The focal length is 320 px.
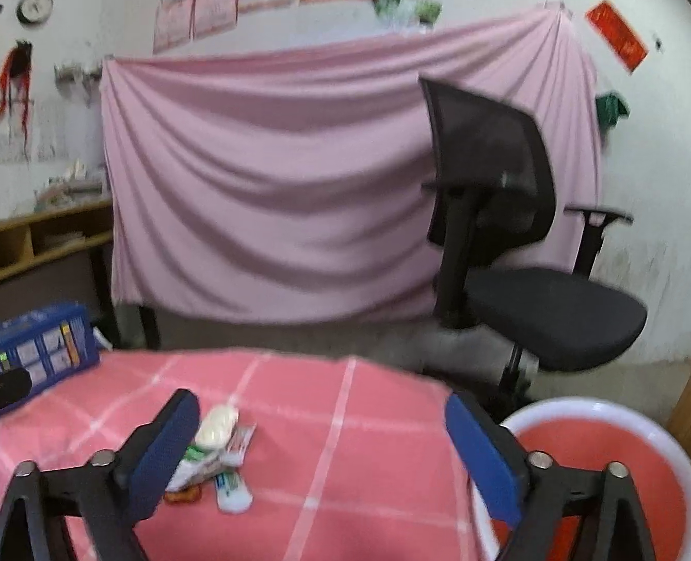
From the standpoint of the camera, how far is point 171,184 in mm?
974

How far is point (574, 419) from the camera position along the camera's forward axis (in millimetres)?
267

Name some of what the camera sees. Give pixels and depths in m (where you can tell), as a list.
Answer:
- wooden shelf (2, 253)
- desk (364, 526): 0.149 m
- black office chair (503, 227): 0.796 m
- red basin (632, 454)
- pink sheet (271, 181): 0.966 m

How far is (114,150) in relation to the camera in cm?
91.6

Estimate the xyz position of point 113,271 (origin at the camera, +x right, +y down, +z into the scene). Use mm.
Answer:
(-877, -51, 973)

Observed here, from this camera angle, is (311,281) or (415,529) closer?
(415,529)

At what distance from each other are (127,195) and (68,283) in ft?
1.753

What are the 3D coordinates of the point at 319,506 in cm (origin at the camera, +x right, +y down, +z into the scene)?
(-1.4, 14.4, 16.5)

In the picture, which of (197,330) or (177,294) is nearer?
(177,294)

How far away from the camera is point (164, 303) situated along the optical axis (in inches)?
42.47

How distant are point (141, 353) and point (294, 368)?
0.212 metres

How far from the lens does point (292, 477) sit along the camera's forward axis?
192 millimetres

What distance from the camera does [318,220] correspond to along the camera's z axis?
1006mm

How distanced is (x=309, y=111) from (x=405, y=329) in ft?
2.738

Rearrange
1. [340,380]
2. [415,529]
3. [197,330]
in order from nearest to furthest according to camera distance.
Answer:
[415,529]
[340,380]
[197,330]

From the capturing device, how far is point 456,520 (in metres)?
0.155

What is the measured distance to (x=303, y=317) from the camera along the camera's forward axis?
1.070 metres

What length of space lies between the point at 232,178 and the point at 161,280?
475 millimetres
